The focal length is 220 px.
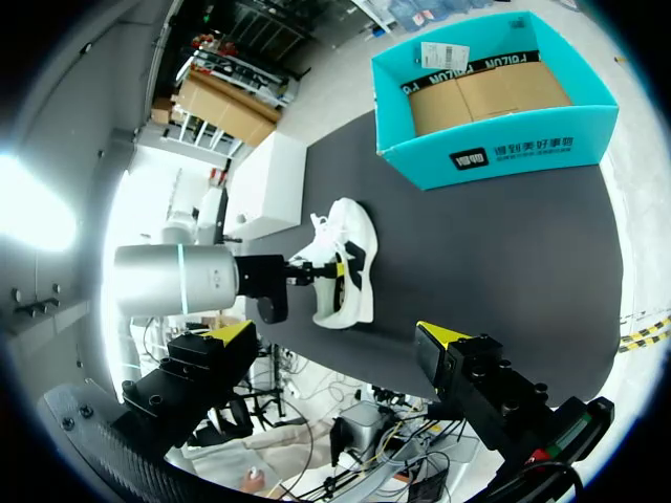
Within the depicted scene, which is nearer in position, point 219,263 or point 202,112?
point 219,263

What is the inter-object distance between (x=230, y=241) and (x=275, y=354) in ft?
3.799

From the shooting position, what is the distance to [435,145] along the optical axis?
263 mm

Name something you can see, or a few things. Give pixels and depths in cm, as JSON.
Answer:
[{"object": "shoebox", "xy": [493, 158], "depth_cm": 25.7}]

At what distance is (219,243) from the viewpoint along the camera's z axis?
160.8 cm

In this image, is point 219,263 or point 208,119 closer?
point 219,263

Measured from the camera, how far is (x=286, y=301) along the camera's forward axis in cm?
33.5

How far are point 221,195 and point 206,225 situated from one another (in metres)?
0.328

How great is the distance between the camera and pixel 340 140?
629 millimetres

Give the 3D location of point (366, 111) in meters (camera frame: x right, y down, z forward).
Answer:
(0.268, -1.192, 1.694)

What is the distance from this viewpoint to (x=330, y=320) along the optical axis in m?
0.413

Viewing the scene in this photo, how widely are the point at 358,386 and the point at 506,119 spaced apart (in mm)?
1576

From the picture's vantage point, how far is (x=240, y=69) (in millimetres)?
2304

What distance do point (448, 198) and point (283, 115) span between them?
339.0cm

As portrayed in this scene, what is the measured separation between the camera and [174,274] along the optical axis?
0.216 meters

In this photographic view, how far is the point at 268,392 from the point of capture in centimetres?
177.2

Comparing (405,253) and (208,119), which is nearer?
(405,253)

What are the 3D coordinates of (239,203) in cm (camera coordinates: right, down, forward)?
(-40.4, -17.8, 85.6)
